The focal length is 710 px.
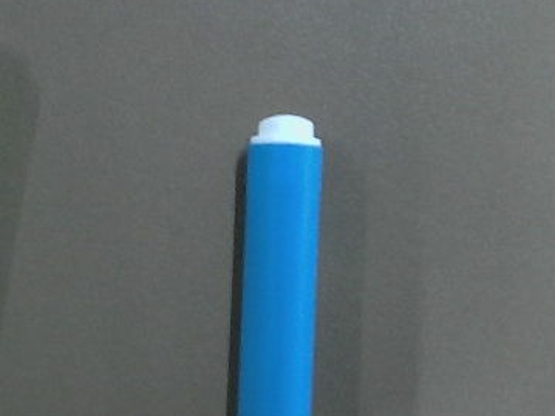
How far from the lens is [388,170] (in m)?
0.165

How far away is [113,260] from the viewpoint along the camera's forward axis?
0.158 metres

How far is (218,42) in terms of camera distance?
0.160 meters

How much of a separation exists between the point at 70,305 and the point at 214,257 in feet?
0.111

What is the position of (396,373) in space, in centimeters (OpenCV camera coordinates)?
(2.6, 3.7, 16.6)

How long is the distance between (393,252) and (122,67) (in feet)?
0.243

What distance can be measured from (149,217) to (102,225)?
11 millimetres

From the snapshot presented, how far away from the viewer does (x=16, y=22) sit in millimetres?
154

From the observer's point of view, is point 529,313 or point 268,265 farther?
point 529,313

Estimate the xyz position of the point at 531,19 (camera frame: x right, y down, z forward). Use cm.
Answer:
(5.8, -4.3, 16.8)

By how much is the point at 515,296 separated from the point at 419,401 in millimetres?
32

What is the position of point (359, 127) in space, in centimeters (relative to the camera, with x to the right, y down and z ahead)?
(1.8, -1.8, 16.4)

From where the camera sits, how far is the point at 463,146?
0.549 ft

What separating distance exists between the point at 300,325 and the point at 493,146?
0.061 m

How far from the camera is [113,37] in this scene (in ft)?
0.514

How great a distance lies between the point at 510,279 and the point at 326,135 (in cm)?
5.3

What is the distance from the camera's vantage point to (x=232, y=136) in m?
0.160

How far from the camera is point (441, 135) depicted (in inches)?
6.56

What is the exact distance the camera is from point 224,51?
16.0 cm
